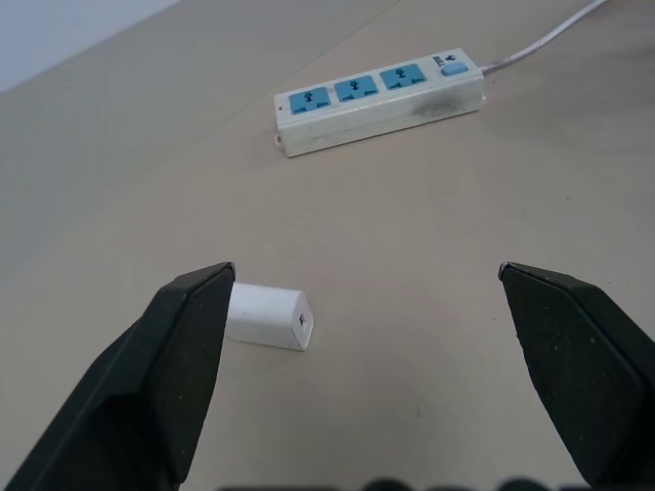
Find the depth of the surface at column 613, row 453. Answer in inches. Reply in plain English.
The surface at column 613, row 453 has a depth from the camera of 2.5 inches.
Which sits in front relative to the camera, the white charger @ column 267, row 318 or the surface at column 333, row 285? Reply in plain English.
In the comparison between the white charger @ column 267, row 318 and the surface at column 333, row 285, the closer to the camera is the white charger @ column 267, row 318.
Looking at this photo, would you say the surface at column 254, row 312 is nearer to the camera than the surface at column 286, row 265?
Yes.
